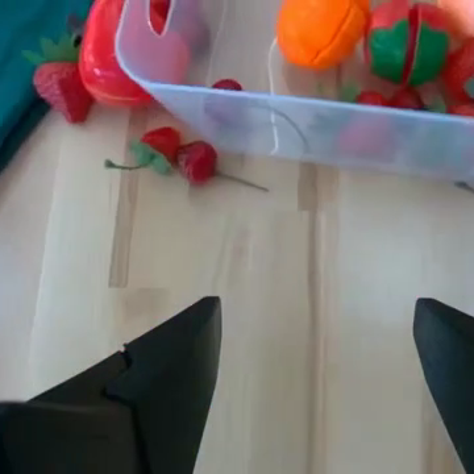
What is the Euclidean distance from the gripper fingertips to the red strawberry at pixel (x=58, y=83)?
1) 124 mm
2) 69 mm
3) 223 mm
3
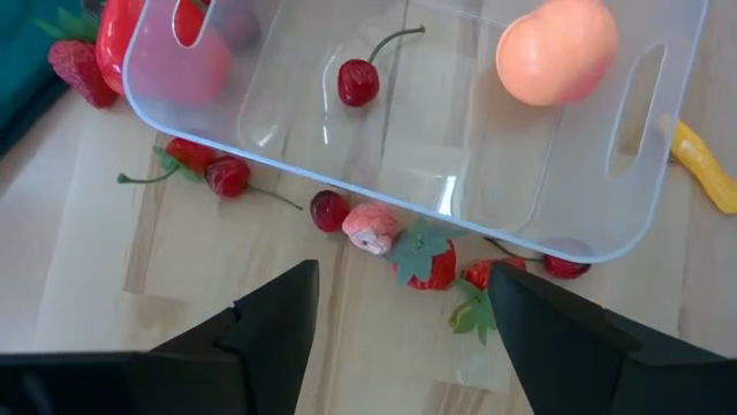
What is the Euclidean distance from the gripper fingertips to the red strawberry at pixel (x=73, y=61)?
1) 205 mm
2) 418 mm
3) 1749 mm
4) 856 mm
1
